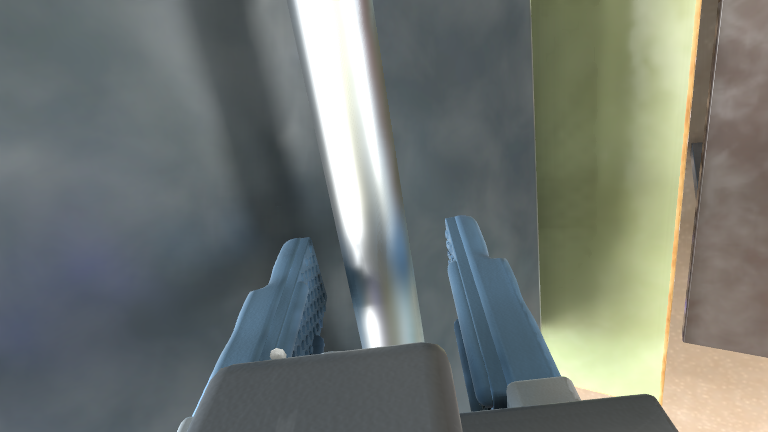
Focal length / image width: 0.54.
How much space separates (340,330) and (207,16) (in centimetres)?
14.6

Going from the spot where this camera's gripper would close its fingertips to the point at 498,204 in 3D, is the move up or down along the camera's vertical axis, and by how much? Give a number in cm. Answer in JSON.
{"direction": "up", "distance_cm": 2.3}

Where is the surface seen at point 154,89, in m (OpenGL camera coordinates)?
(-0.078, 0.043, -0.145)

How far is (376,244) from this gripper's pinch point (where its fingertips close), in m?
0.024

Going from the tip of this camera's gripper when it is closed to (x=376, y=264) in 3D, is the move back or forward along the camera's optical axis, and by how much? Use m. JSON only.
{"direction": "back", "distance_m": 0.020}

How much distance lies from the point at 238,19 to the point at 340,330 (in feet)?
0.468

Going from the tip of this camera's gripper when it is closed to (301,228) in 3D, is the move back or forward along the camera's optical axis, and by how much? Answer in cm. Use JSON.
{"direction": "forward", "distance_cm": 2.9}

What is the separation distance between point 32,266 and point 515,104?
0.230 metres

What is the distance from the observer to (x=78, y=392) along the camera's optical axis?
0.501 feet

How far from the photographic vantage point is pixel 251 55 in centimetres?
15.9

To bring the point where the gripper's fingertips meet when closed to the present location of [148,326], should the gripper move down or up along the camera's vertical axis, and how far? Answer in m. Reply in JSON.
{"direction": "down", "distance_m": 0.026}

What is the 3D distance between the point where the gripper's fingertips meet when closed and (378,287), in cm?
1.9

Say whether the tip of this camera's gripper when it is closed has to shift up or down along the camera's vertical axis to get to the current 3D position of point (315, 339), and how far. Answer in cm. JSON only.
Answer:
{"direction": "down", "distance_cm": 2.4}

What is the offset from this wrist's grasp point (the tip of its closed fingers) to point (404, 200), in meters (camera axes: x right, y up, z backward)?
(0.011, 0.024, -0.056)

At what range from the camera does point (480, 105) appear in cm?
22.8

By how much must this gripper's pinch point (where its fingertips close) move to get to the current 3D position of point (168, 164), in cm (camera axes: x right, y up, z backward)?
(-7.7, 3.4, 0.5)

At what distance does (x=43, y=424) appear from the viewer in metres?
0.149

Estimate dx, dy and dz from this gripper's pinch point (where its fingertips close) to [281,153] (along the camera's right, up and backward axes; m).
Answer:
(-0.042, 0.042, -0.017)

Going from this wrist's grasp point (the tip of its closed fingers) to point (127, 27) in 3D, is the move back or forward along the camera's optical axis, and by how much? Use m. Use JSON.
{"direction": "back", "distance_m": 0.020}

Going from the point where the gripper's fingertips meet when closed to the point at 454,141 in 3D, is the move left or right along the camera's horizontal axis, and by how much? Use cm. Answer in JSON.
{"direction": "right", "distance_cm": 3.7}
